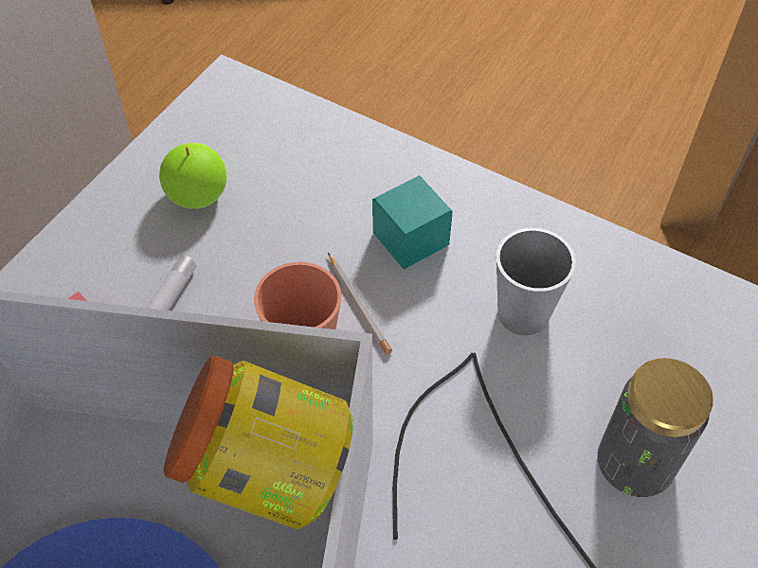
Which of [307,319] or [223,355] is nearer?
[223,355]

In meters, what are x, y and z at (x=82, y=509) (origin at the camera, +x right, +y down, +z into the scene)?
(-0.235, 0.179, 0.760)

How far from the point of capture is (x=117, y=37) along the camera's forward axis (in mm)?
2016

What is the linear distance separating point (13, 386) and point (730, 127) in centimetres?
115.0

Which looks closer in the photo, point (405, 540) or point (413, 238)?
point (405, 540)

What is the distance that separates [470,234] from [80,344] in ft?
1.270

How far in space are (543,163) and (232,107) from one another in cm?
91.9

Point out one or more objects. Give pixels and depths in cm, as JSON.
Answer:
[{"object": "jar", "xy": [261, 442], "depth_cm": 56.6}, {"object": "cup", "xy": [532, 269], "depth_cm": 85.6}]

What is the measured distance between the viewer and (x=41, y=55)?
1.118 metres

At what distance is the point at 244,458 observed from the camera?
564mm

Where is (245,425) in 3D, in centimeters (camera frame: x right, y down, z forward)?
(-7.8, 8.3, 56.4)

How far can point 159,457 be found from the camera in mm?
786

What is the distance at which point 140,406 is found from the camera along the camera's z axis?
2.574 ft

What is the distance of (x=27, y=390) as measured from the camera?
2.587 feet

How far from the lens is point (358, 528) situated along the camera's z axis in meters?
0.739

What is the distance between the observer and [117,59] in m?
1.977

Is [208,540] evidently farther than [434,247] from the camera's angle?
No

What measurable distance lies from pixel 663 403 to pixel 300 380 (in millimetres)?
262
